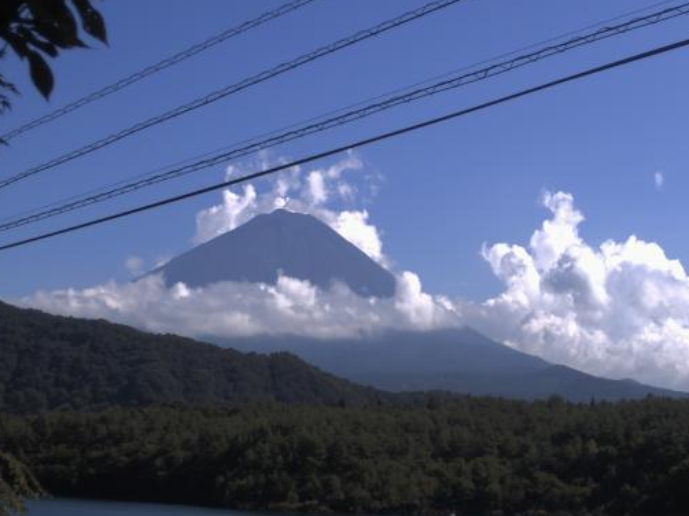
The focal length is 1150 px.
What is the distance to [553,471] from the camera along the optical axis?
7180 centimetres

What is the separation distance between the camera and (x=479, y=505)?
231ft

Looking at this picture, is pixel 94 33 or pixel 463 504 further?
pixel 463 504

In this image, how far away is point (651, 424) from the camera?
69.3 meters

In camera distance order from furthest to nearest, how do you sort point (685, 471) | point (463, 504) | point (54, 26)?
point (463, 504), point (685, 471), point (54, 26)

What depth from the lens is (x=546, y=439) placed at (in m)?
76.5

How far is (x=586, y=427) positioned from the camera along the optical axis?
7459 centimetres

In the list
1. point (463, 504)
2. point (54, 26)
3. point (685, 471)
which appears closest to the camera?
point (54, 26)

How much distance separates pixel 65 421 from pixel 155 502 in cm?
827

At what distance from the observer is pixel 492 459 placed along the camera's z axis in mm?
74907

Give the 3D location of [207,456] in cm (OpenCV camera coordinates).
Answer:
(-928, 1349, 7844)

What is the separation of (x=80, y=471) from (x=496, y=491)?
26427 millimetres

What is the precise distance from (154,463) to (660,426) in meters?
33.4

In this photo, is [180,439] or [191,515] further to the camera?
[180,439]

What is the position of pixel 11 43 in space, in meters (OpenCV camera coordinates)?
(-0.98, -0.64, 3.43)

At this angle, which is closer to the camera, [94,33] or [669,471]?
[94,33]

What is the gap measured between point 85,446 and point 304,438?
14.1 m

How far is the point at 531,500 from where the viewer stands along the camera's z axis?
231 feet

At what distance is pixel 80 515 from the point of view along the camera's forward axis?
198ft

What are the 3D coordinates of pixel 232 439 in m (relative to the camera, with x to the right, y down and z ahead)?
(-7.52, 12.23, 77.51)

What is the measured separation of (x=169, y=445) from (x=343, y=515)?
14698 mm

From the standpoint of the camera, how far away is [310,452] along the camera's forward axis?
7503 cm

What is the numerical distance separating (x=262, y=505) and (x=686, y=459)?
89.3 ft
